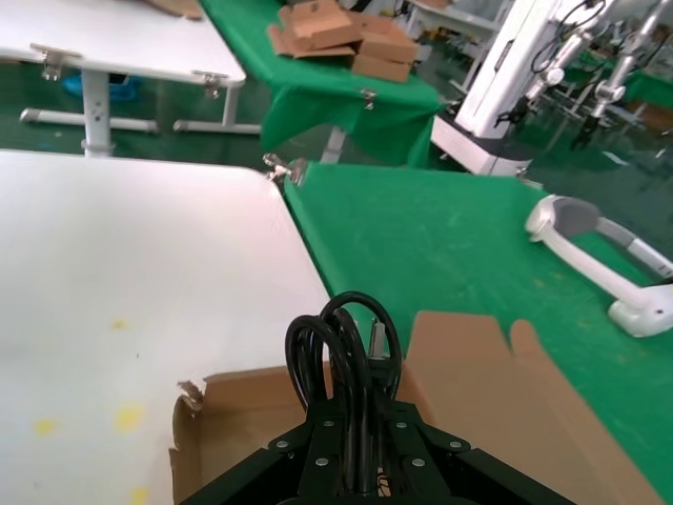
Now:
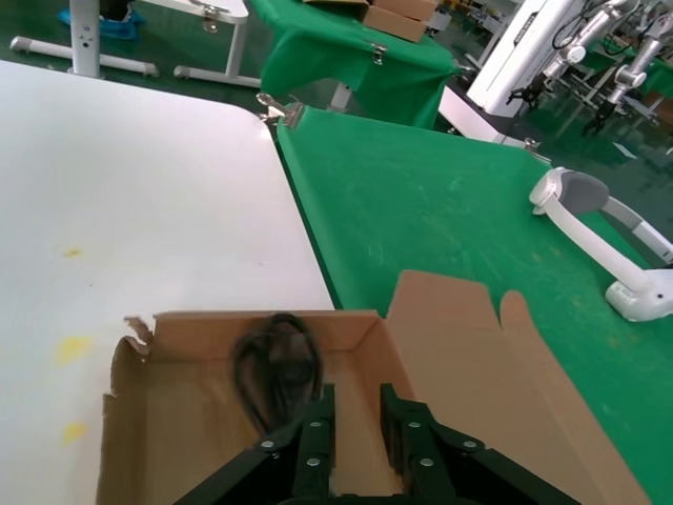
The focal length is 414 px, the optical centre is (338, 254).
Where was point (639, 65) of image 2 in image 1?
[617, 80]
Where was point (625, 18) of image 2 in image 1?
[597, 37]
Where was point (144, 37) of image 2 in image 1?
[143, 96]
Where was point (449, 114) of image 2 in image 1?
[440, 141]
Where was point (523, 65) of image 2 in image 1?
[505, 90]
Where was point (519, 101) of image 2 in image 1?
[506, 123]
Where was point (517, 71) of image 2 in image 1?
[501, 95]
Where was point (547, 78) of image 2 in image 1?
[530, 100]
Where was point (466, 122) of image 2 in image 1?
[457, 147]
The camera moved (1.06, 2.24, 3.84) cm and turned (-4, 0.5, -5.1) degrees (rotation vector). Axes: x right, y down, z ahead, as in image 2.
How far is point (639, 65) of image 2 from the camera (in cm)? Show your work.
Same point in image 1: (617, 80)
Lens distortion: small
With the camera's turn undone = (617, 80) rotated by (4, -0.5, 5.1) degrees = (636, 73)
Parallax in y = 73 − 65 = 8 px, too small to triangulate
Depth ≈ 197.9 cm
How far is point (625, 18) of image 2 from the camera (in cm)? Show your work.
Same point in image 1: (597, 37)
Lens distortion: small
With the camera's turn undone = (597, 37) rotated by (4, -0.5, 5.1) degrees = (622, 25)
Parallax in y = 25 − 18 = 7 px, too small to triangulate
Depth ≈ 178.2 cm
